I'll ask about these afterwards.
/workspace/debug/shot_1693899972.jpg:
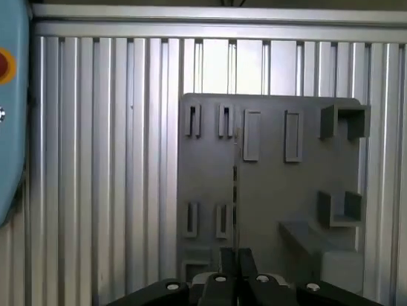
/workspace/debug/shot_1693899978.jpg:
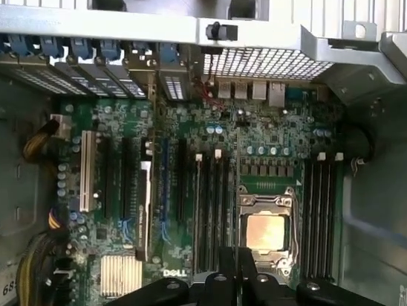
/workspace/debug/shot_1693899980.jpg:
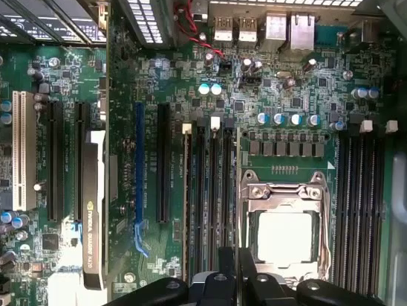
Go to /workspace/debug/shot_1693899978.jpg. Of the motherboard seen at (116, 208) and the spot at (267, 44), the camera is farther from the motherboard seen at (116, 208).
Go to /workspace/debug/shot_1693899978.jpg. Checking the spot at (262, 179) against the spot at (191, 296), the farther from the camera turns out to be the spot at (262, 179).
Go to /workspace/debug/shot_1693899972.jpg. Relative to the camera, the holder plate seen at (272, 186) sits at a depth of 13 inches.
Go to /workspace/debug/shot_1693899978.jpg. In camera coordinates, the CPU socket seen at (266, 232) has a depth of 13 inches.
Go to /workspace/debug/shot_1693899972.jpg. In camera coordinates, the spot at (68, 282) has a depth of 13 inches.
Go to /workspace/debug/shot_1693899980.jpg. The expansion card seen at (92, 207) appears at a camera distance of 6 inches.
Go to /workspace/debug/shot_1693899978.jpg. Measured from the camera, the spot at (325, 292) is 4 inches away.
